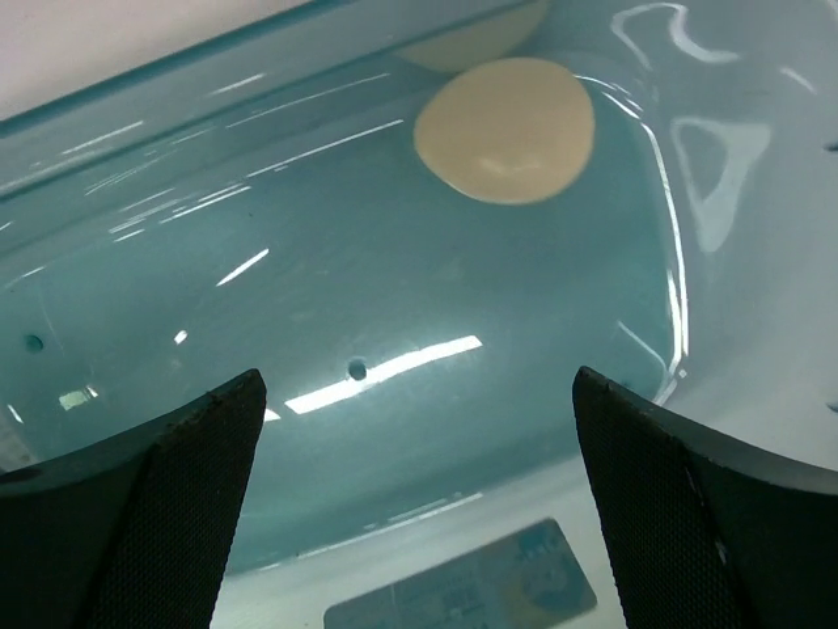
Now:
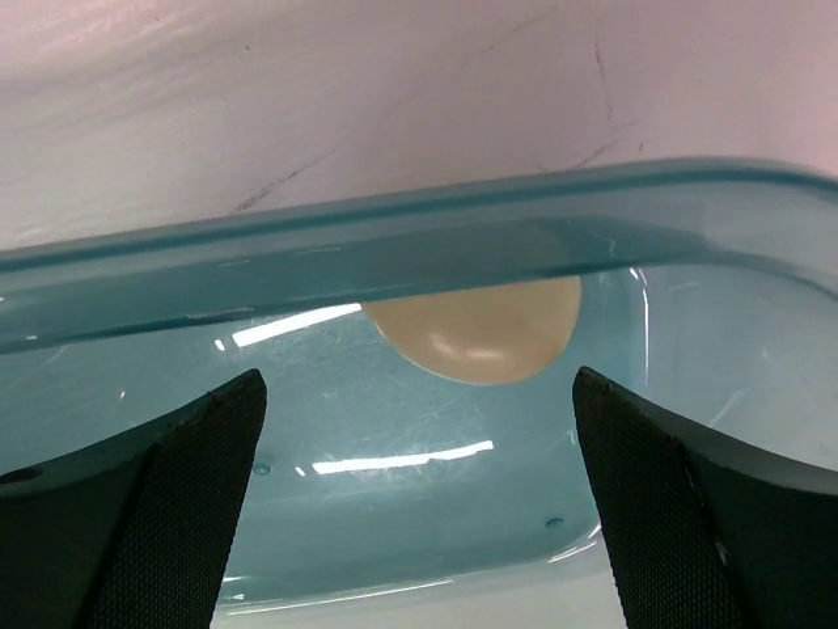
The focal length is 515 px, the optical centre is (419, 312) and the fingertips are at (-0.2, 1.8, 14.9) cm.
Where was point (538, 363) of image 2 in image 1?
[576, 166]
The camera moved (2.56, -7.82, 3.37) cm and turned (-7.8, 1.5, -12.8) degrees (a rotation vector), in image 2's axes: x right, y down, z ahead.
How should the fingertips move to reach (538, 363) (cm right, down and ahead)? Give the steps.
Same point in image 1: (576, 166)
Lens distortion: small
With the camera's turn undone = (576, 166) rotated by (7.8, -1.5, 12.8) degrees = (605, 128)
Shift in y = 128 - 363 = -235 px
Pixels from centre = 128 - 312 = -184 px
Depth = (focal length * move down - pixels from centre * move ahead) / shift = (515 * (-7.82) - (-184) * 3.37) / (-235) = (-4027.3 - (-620.08)) / (-235) = -3407.22 / (-235) = 14.5 cm
Right of the camera = (x - centre x) * depth / focal length = (538 - 419) * 14.5 / 515 = 3.4 cm
Down from the camera = (y - centre y) * depth / focal length = (363 - 312) * 14.5 / 515 = 1.4 cm
Offset = (right, down, depth) - fingertips = (3.4, 1.4, 14.5) - (-0.2, 1.8, 14.9) = (3.6, -0.4, -0.4) cm
Is that point where the fingertips would close? maybe
